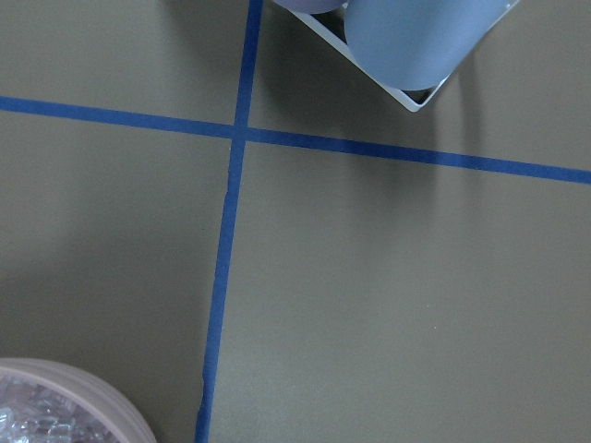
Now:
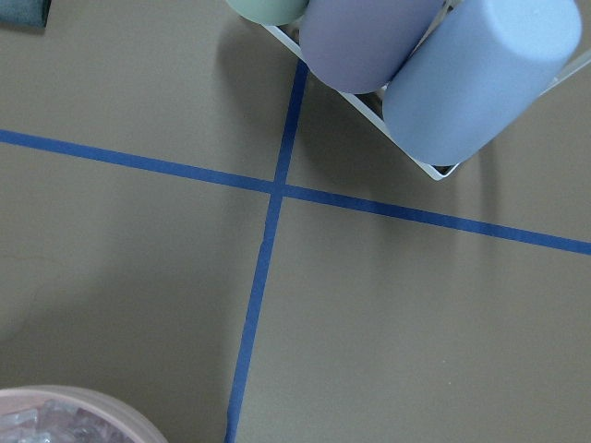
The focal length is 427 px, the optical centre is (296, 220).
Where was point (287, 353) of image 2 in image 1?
[262, 309]
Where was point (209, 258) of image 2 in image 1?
[170, 214]
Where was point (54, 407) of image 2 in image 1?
[13, 381]
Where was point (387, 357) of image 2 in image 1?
[368, 305]
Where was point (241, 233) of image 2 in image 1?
[203, 185]
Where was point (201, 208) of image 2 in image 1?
[157, 159]
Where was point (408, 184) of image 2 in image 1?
[382, 118]
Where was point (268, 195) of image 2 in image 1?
[229, 140]
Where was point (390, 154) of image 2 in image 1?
[360, 86]
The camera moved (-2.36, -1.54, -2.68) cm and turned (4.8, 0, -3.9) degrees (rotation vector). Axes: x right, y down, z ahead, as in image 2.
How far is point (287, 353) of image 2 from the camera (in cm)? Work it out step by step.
In image 1: (262, 309)
Lens distortion: small
Without the rotation = (262, 309) rotated by (-4.8, 0, 3.9) degrees = (254, 344)
Disparity in x = 254 − 287 = -33 px
Pixels from centre = 254 − 296 = -42 px
Depth = (focal length × move right − pixels from centre × move ahead) / disparity = (427 × (-2.36) − (-42) × (-2.68)) / (-33) = (-1007.72 − 112.56) / (-33) = -1120.28 / (-33) = 33.9 cm
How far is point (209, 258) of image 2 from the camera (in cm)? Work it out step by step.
In image 1: (170, 214)
Lens distortion: small
Without the rotation = (170, 214) rotated by (-4.8, 0, 3.9) degrees = (169, 241)
Disparity in x = 169 − 209 = -40 px
Pixels from centre = 169 − 296 = -127 px
Depth = (focal length × move right − pixels from centre × move ahead) / disparity = (427 × (-2.36) − (-127) × (-2.68)) / (-40) = (-1007.72 − 340.36) / (-40) = -1348.08 / (-40) = 33.7 cm
